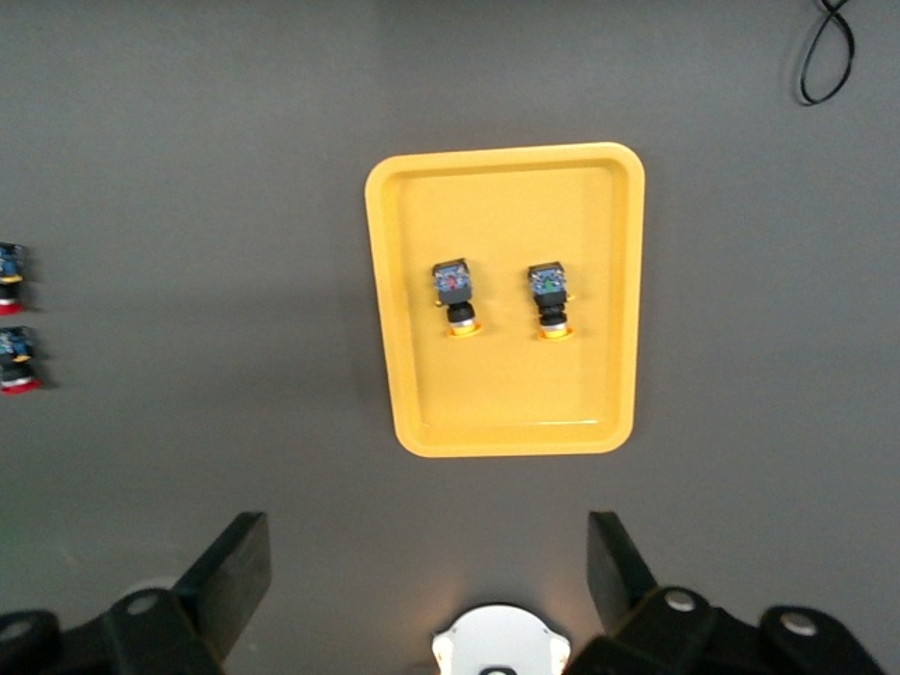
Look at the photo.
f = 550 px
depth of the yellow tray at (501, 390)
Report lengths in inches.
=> The depth is 24.6 in.
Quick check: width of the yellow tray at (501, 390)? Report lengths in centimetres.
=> Around 26.3 cm across.
